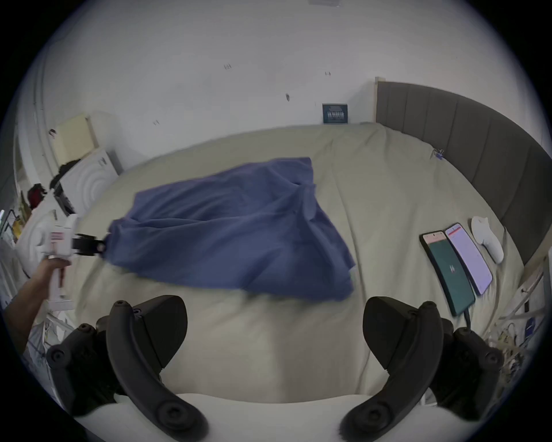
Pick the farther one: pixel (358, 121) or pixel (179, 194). pixel (358, 121)
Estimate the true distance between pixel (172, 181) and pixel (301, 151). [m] roughly 0.478 meters
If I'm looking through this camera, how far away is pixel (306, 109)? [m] roughly 0.888 meters
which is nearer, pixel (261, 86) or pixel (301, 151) pixel (301, 151)
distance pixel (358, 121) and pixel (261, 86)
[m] roughly 0.694 meters
